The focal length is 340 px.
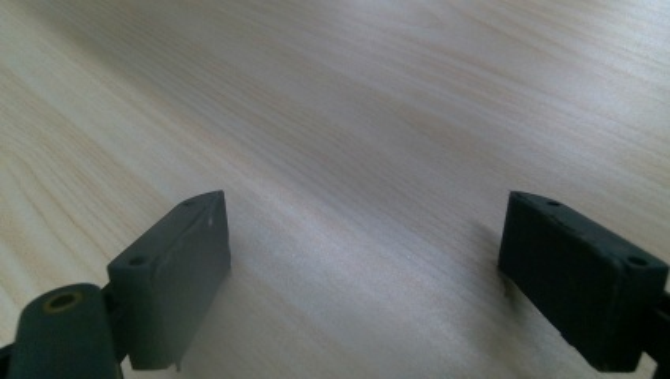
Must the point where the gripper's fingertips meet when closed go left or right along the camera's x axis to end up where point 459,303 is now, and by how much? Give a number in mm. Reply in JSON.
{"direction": "right", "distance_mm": 26}

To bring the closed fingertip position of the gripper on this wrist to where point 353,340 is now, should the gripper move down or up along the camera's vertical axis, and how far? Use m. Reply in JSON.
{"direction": "down", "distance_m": 0.034}

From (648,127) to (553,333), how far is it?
0.090 m

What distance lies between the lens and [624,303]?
0.183ft

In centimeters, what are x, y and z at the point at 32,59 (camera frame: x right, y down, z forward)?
(-12.6, -5.4, 14.3)

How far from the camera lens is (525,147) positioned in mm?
121

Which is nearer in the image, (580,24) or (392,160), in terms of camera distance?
(392,160)

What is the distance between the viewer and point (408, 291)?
0.097 m

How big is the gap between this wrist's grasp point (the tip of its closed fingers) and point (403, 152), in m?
0.026

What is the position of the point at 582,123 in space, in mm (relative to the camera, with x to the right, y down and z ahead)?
(92, -24, 126)

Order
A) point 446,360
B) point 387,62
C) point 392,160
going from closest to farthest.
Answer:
point 446,360 → point 392,160 → point 387,62

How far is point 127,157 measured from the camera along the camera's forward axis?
11.9 centimetres

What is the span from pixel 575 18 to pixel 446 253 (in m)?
0.136

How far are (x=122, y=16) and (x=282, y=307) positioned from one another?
152 mm

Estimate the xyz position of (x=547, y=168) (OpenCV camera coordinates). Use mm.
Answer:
(73, -7, 117)

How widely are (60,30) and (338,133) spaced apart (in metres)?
0.136

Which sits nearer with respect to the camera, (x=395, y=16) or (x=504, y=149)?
(x=504, y=149)

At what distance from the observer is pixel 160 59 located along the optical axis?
0.467ft

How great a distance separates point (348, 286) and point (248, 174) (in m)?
0.050

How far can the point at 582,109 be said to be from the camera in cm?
13.0

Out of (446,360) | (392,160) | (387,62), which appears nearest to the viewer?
(446,360)

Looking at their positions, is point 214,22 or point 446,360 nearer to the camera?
point 446,360

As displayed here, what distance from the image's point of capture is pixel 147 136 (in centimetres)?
12.3

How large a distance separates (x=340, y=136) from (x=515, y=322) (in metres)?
0.079

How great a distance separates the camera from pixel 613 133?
0.124 m

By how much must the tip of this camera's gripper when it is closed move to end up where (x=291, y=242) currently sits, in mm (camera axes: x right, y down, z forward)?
(-22, 10, -8)

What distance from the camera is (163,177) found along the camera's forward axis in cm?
11.5
